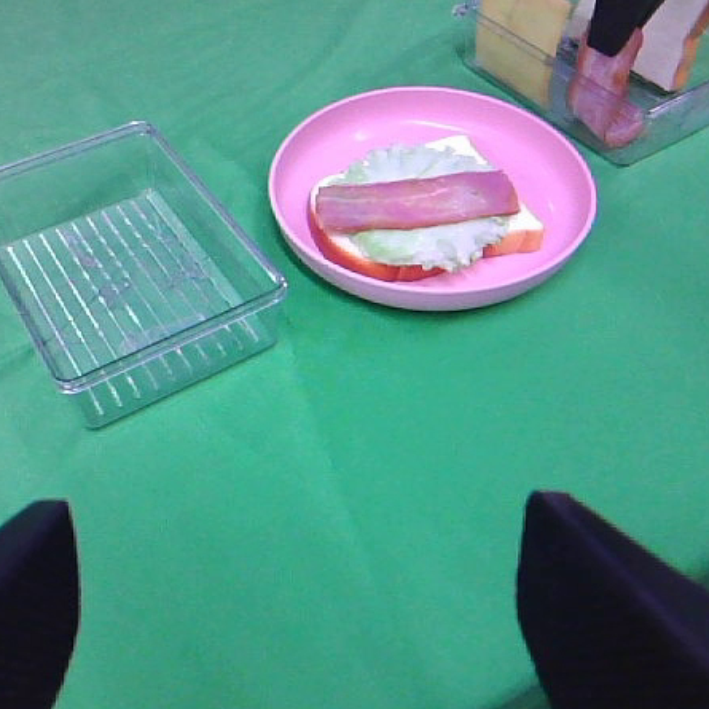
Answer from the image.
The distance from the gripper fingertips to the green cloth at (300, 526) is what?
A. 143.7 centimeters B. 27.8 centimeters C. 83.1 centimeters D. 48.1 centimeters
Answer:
B
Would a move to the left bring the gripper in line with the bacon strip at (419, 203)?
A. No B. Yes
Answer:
A
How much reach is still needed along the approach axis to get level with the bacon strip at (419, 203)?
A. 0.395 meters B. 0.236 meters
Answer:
A
